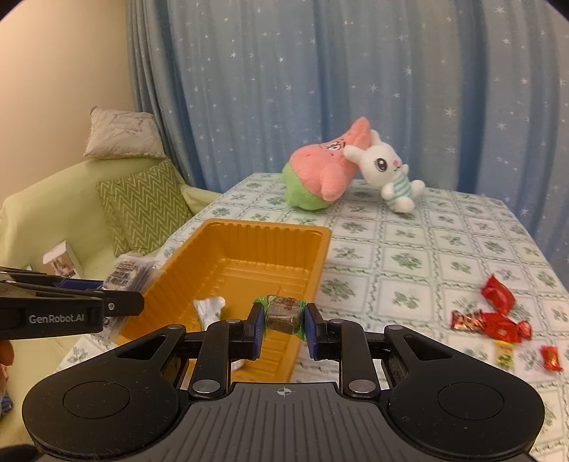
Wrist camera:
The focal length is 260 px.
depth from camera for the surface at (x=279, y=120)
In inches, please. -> Judging by eye, the surface at (x=279, y=120) is 36.4in from the camera.
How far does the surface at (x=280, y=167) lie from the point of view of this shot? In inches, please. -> Relative to the camera, the surface at (x=280, y=167) sits at a depth of 40.8in.
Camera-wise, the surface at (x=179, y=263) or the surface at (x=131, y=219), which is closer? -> Of the surface at (x=179, y=263) and the surface at (x=131, y=219), the shallower in depth is the surface at (x=179, y=263).
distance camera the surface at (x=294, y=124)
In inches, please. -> The surface at (x=294, y=124) has a depth from the camera of 35.6in.
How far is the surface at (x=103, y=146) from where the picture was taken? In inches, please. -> The camera is separated from the surface at (x=103, y=146) by 39.4in.
